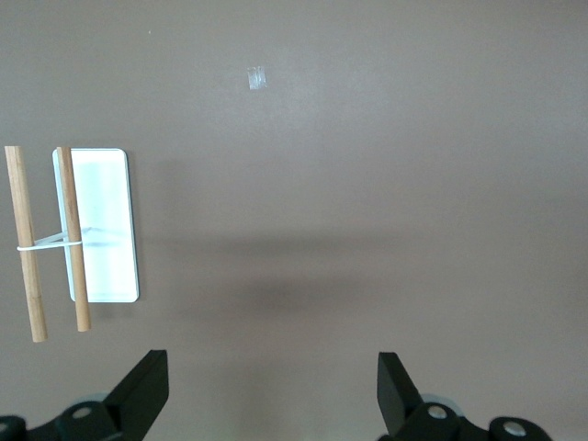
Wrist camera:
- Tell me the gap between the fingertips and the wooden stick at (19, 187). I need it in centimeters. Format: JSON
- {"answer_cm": 41.0}
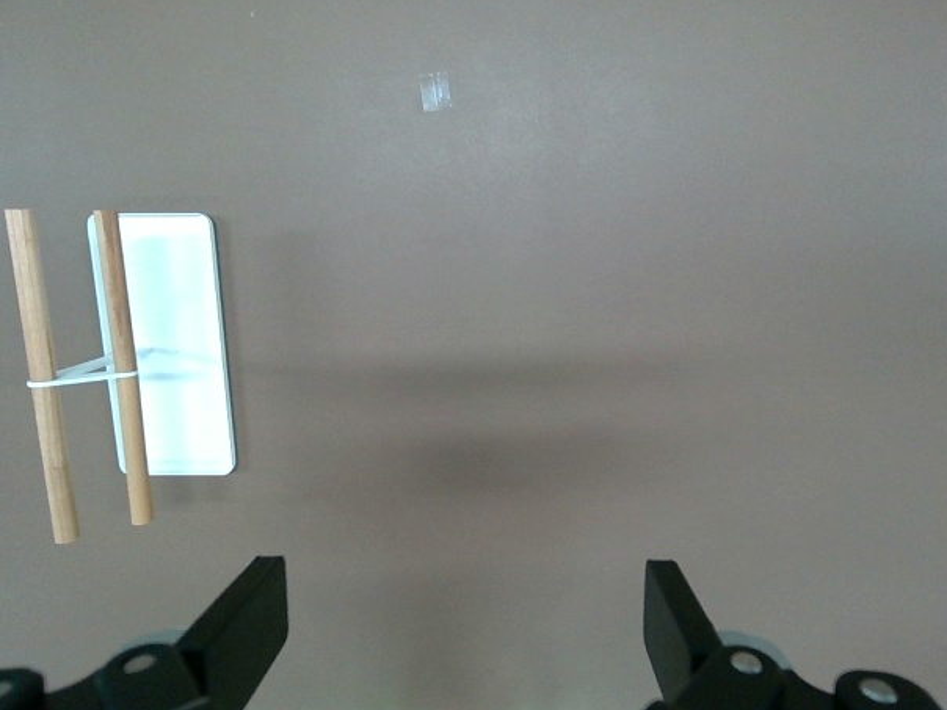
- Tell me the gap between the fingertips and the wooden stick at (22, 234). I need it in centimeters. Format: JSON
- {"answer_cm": 41.6}
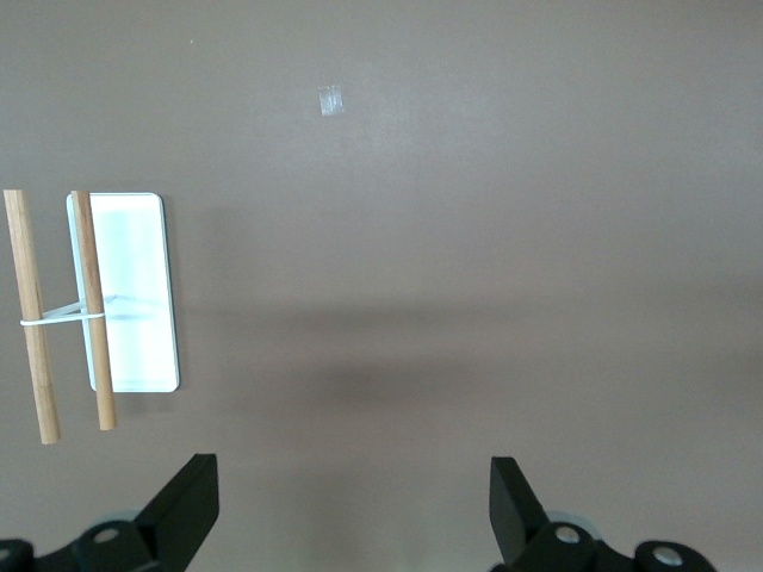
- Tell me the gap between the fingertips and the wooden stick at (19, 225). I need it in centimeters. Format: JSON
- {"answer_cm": 41.4}
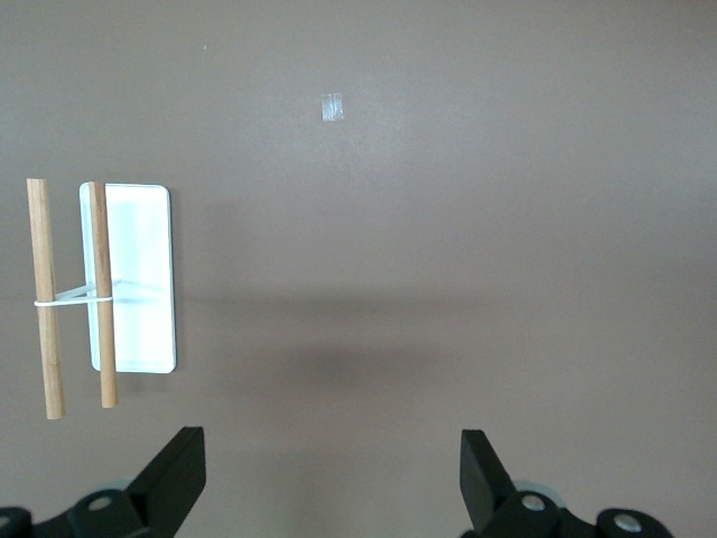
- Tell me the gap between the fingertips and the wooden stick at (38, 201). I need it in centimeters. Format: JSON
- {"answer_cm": 40.1}
